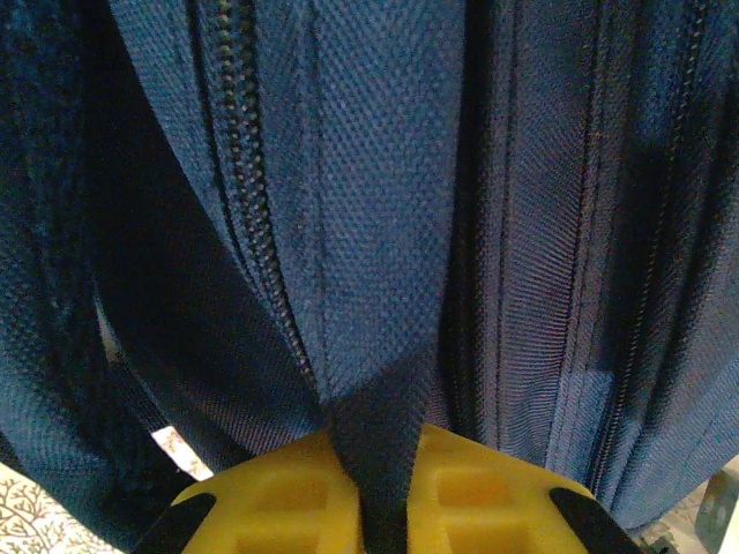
Q1. Need to know the nearer one: point [631, 148] or point [1, 215].
A1. Point [1, 215] is nearer.

Q2. Give the depth of point [566, 126] relative to the camera. Give it in cm.
A2. 7.9 centimetres, roughly.

Q3. What distance separates point [392, 447] from the camera? Give it in cm.
A3. Somewhere near 6.6 centimetres.

Q4. what depth is point [461, 487] at
Give it in cm.
A4. About 6.9 centimetres.

Q5. What is the distance between point [700, 95] and point [566, 126], measured point to point? Give it in cm.
A5. approx 2.5 centimetres

Q6. How far into the scene is point [700, 95], counting from the camera? Give it in cm.
A6. Around 7.9 centimetres.

Q7. Measure how far point [631, 148] and point [392, 447] are from each other. Give it in cm.
A7. Looks like 7.1 centimetres.

